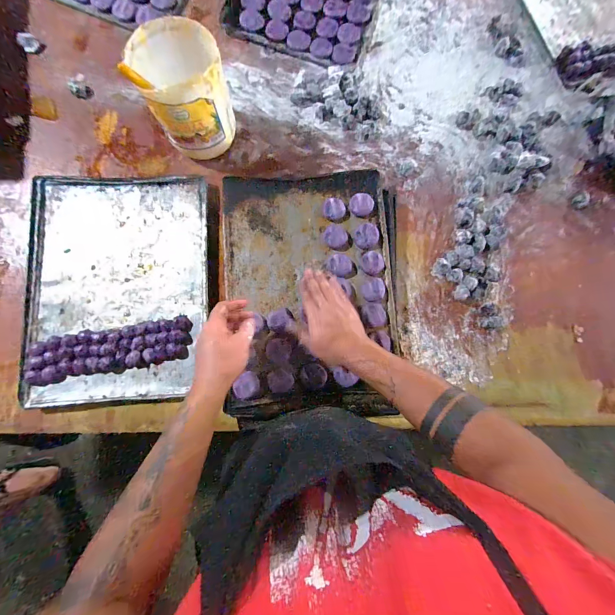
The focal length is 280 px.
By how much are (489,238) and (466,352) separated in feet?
0.843

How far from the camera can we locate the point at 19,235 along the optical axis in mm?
577

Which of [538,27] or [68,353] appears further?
[538,27]

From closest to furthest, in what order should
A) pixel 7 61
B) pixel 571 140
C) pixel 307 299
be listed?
pixel 307 299, pixel 7 61, pixel 571 140

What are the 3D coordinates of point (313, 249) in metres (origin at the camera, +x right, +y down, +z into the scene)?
(0.013, -0.119, 0.578)

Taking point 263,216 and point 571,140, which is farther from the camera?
point 571,140

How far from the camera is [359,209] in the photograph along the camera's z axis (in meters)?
0.569

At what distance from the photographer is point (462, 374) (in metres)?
0.587

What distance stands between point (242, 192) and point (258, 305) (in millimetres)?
240

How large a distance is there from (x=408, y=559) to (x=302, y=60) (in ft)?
2.876

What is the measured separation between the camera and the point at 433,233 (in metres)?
0.635

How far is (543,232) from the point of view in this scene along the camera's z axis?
64.7cm

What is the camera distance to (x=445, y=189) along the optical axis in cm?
64.4

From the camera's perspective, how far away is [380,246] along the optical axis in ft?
1.875

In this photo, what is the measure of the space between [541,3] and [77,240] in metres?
1.260

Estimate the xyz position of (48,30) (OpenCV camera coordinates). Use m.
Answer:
(-0.571, -0.610, 0.625)

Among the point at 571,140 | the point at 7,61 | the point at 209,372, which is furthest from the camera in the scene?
the point at 571,140

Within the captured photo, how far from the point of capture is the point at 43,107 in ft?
2.002

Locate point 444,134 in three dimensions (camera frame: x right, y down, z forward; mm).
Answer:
(318, -401, 656)

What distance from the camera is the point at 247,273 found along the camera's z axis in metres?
0.561

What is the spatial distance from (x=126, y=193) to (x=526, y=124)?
91.4cm

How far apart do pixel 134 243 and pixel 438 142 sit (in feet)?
2.317

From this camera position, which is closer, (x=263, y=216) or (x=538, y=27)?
(x=263, y=216)
